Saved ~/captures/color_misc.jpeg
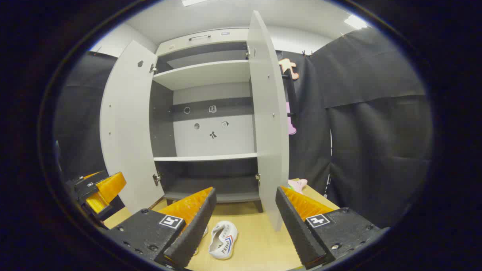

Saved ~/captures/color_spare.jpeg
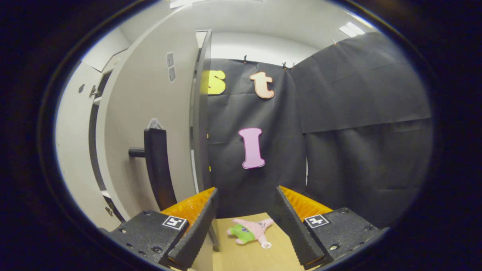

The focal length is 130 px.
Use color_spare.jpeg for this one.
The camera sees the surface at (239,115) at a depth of 87.1 centimetres.
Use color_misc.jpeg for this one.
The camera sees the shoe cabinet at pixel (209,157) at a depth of 46.0 centimetres.
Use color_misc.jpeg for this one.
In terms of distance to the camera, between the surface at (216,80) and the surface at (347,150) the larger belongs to the surface at (347,150).
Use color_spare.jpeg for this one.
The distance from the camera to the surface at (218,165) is 81.0 centimetres.
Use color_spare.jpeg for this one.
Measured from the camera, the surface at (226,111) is 87.6 centimetres away.
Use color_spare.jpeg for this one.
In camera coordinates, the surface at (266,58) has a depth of 100.9 centimetres.
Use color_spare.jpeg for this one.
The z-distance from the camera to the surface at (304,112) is 89.0 centimetres.
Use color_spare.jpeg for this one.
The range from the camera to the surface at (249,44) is 99.7 centimetres.
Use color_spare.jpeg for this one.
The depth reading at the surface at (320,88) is 72.0 centimetres.
